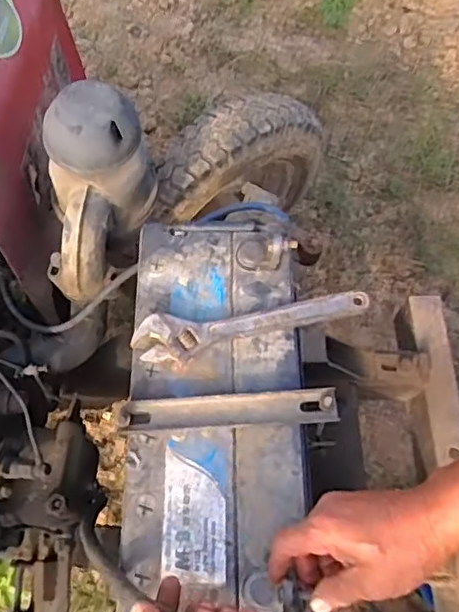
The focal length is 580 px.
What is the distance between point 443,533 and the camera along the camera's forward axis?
1.422 feet

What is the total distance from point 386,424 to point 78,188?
2.881 ft

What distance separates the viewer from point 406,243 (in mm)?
1467

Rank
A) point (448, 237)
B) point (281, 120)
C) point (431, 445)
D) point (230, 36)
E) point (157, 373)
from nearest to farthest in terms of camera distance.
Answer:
point (157, 373) < point (431, 445) < point (281, 120) < point (448, 237) < point (230, 36)

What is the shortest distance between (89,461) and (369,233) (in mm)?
965

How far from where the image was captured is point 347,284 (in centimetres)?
141.3

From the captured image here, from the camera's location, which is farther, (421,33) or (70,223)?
(421,33)

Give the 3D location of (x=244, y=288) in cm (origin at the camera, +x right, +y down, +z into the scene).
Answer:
(1.4, -2.0, 61.6)

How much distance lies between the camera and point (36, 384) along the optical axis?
72.5 cm

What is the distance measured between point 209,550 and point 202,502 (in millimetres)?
39

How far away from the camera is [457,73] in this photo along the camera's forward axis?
5.569 feet

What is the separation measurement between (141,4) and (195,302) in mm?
1426

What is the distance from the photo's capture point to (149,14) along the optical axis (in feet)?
5.494

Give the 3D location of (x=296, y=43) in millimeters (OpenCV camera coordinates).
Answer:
(195, -775, 1680)

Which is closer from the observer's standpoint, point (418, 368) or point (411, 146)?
point (418, 368)

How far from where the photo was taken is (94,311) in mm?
759

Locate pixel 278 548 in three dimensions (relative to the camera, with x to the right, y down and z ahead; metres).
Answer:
(0.036, 0.189, 0.478)

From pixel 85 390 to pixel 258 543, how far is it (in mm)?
502

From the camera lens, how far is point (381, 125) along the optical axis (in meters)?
1.598

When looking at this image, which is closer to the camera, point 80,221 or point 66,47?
point 80,221

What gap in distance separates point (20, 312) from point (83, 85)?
0.363m

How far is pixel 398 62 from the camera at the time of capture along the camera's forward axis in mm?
1698

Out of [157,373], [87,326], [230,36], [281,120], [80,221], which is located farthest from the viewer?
[230,36]
